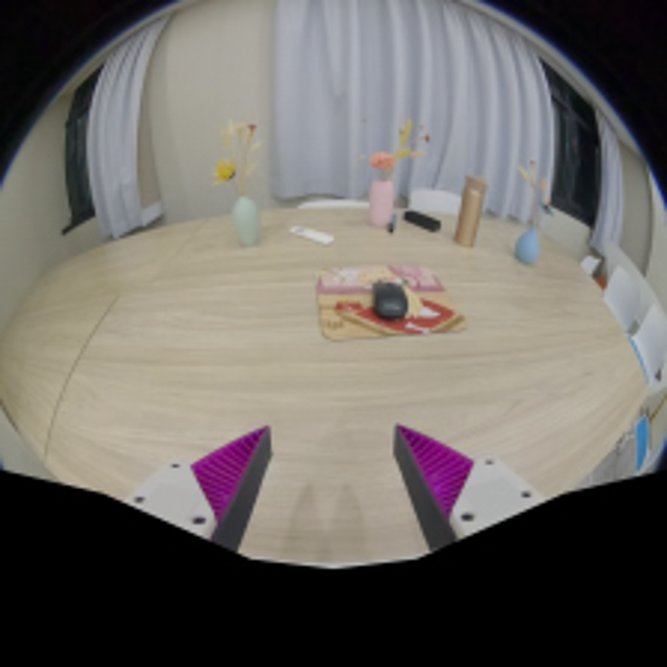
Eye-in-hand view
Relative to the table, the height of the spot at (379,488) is 0 mm.
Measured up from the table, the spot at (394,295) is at 34 mm.
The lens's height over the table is 285 mm.
